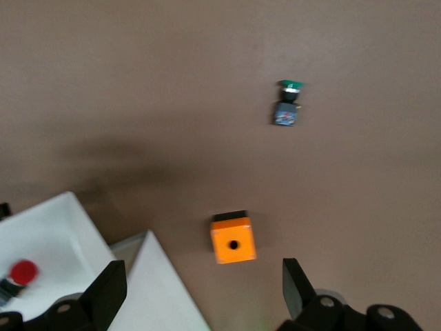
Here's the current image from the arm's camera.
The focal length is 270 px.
how far to strafe and how far to raise or lower to aim at the red button at (22, 272)
A. right 29.7 cm, down 13.3 cm
B. right 29.7 cm, up 13.3 cm
C. left 29.7 cm, down 13.3 cm
D. left 29.7 cm, up 13.3 cm
-> C
What's the forward offset of the red button at (22, 272) from the fingertips along the tool axis?
A. 23.5 cm
B. 13.1 cm
-> A
